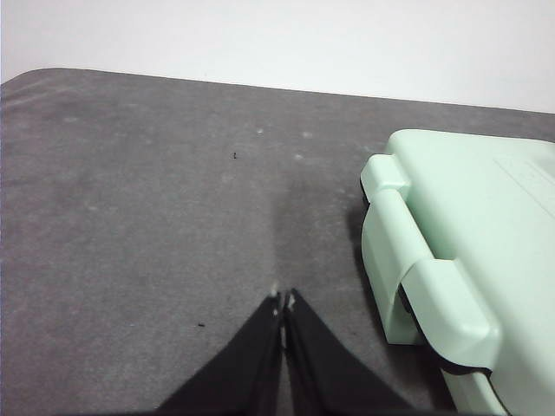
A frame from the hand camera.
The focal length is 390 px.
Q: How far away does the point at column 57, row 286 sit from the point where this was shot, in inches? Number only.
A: 10.5
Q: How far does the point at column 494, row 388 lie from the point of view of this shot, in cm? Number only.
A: 17.2
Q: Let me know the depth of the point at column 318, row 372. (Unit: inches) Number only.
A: 3.0
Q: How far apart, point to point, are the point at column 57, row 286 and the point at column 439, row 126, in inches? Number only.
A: 21.6
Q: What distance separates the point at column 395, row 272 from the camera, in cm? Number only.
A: 23.0
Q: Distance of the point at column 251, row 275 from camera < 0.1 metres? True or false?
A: false
